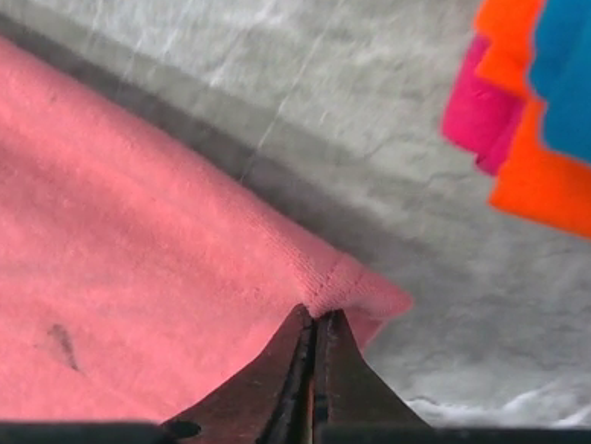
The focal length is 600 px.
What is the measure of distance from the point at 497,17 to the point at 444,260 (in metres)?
0.067

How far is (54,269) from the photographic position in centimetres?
18.0

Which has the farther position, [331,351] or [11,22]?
[11,22]

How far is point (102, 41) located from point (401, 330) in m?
0.111

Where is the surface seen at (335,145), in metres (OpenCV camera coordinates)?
(0.011, -0.020, 0.155)

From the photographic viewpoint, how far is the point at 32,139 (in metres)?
0.165

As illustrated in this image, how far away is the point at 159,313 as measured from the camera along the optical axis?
7.01 inches

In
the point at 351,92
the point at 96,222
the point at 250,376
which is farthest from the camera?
the point at 96,222

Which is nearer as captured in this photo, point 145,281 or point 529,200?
point 529,200

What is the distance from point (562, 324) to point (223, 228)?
0.317 feet

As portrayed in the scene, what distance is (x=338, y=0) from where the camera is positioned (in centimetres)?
14.4

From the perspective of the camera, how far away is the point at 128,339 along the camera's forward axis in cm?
18.4

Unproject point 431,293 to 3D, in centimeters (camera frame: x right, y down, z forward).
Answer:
(3.8, 2.0, 16.4)

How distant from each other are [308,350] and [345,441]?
81 mm

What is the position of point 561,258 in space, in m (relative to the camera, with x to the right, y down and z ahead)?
(0.071, 0.010, 0.154)

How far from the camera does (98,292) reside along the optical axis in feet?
0.589

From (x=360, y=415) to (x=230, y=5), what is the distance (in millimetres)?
107

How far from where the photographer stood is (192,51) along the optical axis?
0.505 ft

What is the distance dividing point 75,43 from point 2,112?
2.7 centimetres

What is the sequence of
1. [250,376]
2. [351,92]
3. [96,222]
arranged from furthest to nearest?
[96,222]
[351,92]
[250,376]

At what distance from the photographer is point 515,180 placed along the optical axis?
0.117 metres

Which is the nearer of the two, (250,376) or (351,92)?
(250,376)

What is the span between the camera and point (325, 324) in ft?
0.421
